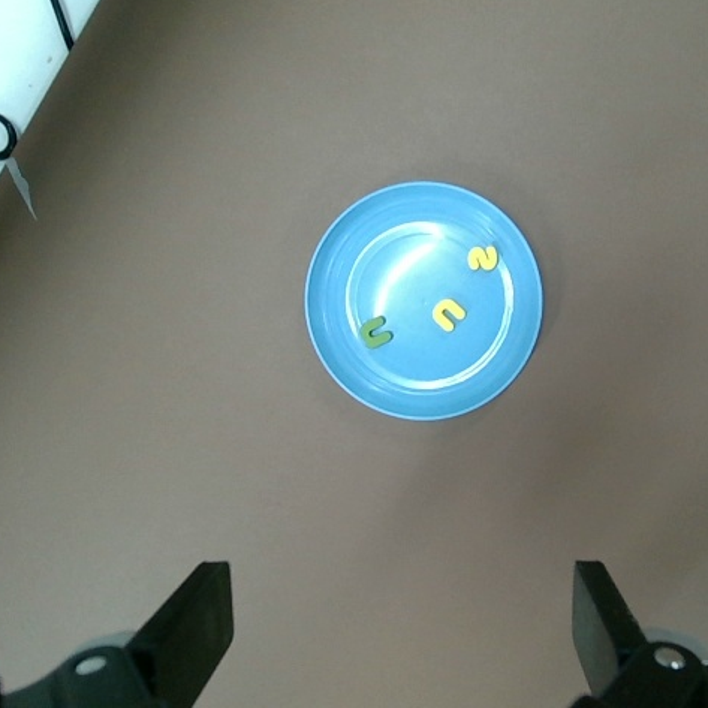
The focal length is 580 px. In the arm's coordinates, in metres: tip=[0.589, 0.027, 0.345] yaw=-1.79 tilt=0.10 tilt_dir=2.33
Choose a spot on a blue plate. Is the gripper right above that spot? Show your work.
Blue plate: pixel (424, 282)
Spot straight below the gripper: (450, 358)
Offset right in the picture ≈ -0.022 m
Offset up in the picture ≈ 0.067 m
Picture right, in the arm's axes = (cos(yaw), sin(yaw)) = (cos(-1.79), sin(-1.79)) = (-0.217, -0.976)
Picture up, in the arm's axes = (-sin(yaw), cos(yaw)) = (0.976, -0.217)
Move = offset right * picture right + offset up * picture up = -0.022 * (-0.217, -0.976) + 0.067 * (0.976, -0.217) = (0.070, 0.007) m
Goal = tip + move = (0.589, 0.027) + (0.070, 0.007) = (0.659, 0.034) m
Distance to move = sqrt(0.070^2 + 0.007^2) = 0.070 m
Lined up (within 0.02 m)? 0.070 >= 0.02, so no
